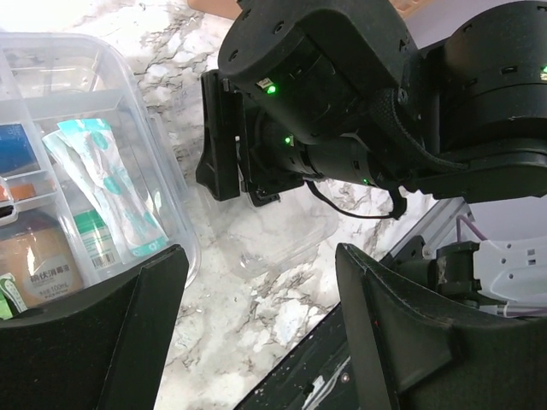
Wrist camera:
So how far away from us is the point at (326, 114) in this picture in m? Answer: 0.158 m.
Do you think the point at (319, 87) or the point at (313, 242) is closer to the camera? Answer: The point at (319, 87).
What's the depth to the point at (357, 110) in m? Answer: 0.159 m.
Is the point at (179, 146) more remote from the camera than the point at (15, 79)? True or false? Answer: True.
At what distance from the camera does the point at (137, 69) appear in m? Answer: 0.340 m.
